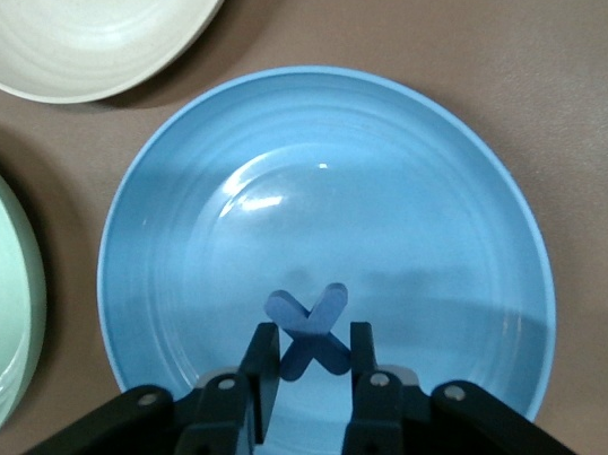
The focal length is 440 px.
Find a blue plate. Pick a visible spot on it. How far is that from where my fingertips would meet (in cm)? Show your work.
Where the fingertips would meet: at (313, 344), depth ≈ 16.4 cm
Blue plate: at (296, 181), depth ≈ 20.3 cm
Ahead = object depth − fingertip depth = 20.3 − 16.4 = 3.9 cm
Right of the fingertips ≈ -1.0 cm
Down from the fingertips ≈ -6.2 cm
Distance = √(ahead² + right² + down²) = √(3.9² + (-1.0)² + (-6.2)²) = 7.4 cm
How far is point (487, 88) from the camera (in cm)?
18.5
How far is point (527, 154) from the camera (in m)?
0.18
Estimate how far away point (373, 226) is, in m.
0.20
